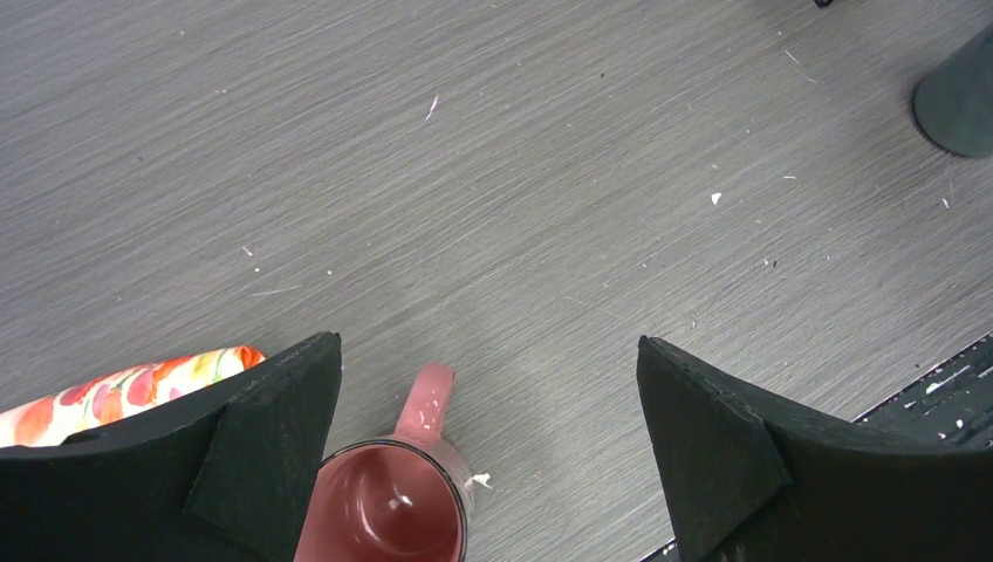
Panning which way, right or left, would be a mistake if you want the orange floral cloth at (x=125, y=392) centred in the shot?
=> Right
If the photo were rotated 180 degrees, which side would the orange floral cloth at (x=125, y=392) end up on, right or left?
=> Right
